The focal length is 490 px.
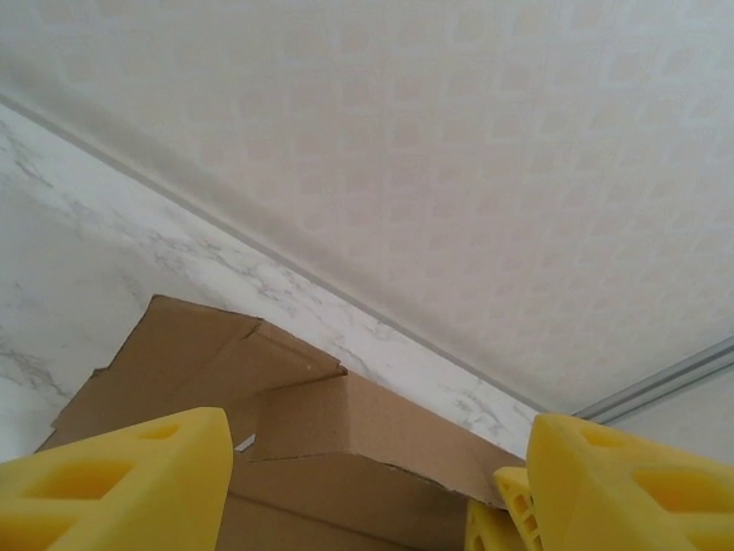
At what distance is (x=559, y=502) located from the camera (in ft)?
0.262

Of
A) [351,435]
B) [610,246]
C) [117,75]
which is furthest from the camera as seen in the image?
[610,246]

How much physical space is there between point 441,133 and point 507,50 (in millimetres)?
92

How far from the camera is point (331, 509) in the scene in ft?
1.158

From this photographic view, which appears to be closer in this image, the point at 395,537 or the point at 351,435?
the point at 351,435

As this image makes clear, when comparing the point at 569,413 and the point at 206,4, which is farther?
the point at 569,413

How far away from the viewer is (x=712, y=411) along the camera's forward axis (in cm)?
73.1

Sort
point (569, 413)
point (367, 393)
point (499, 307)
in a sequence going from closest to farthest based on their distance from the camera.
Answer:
point (367, 393)
point (499, 307)
point (569, 413)

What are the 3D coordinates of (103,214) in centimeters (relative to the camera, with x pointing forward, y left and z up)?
(41.7, 22.3, 5.1)

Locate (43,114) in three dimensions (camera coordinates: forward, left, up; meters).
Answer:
(0.438, 0.287, 0.143)

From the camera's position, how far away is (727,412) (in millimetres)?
714

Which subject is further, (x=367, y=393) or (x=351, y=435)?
(x=367, y=393)

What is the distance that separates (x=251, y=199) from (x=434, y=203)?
19.6 centimetres

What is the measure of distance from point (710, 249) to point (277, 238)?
52.9 centimetres

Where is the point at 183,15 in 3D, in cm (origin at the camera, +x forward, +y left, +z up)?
(39.6, 14.7, 20.8)

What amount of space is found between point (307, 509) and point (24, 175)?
33.5 cm

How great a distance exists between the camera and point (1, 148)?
1.269 feet

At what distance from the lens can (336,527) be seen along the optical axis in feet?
1.229

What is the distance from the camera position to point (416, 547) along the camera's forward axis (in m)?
0.411

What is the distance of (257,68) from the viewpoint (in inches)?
16.80

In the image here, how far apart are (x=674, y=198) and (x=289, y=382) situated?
1.612 ft

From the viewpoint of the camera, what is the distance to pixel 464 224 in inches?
21.83

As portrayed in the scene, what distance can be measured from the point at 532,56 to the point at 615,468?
429 mm
